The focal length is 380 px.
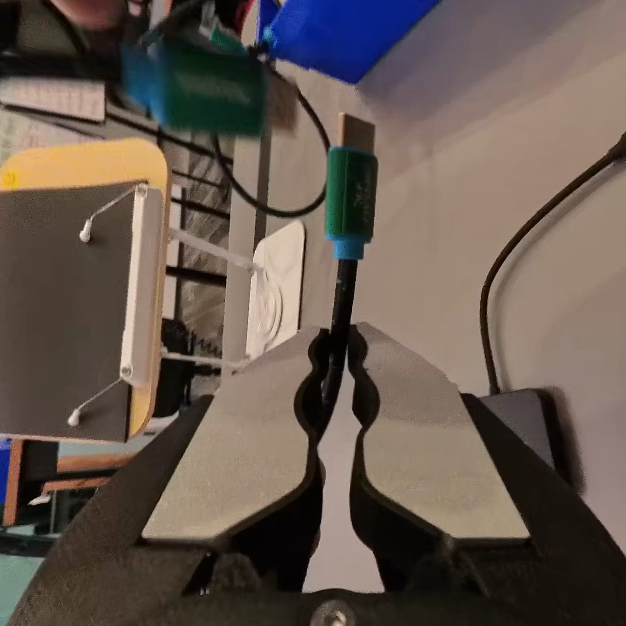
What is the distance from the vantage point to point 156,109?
10.6 centimetres

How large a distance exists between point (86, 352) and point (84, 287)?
2.86 inches

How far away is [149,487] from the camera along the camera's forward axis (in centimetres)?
6.9

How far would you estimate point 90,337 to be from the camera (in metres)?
0.426

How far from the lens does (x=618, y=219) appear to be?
18.5 cm

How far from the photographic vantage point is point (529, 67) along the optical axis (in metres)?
0.247

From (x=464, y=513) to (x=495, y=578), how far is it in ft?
0.036

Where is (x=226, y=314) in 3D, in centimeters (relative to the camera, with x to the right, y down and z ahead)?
(-15.5, 1.2, 72.1)

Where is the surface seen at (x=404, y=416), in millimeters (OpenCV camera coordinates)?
(21, 24, 83)

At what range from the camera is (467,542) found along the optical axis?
0.056 metres

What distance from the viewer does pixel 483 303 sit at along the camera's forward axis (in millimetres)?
234

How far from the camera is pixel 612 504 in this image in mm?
160

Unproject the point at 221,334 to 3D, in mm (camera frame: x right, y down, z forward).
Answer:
(-721, 218, 3143)

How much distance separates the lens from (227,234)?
3.328 m

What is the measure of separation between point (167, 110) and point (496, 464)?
0.113 m
